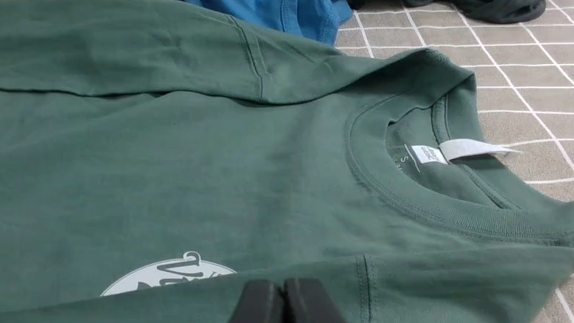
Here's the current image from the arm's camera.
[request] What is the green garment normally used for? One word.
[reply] Wearing
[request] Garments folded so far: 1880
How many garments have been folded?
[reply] 1880 garments
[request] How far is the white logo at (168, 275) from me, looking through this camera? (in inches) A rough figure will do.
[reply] 13 inches.
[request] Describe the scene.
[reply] A dark green garment with a round neckline lies loosely folded on a light surface marked with a white grid. White tags show inside its neck, and part of a white printed logo is visible near the bottom. Blue fabric and a black item sit behind it, and dark gripper tips show at the bottom edge.
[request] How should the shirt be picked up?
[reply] Pinch a fold of the fabric gently and lift it slowly so it doesn't snag or bunch up.
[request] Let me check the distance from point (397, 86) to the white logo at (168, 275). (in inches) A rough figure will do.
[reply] 10 inches.
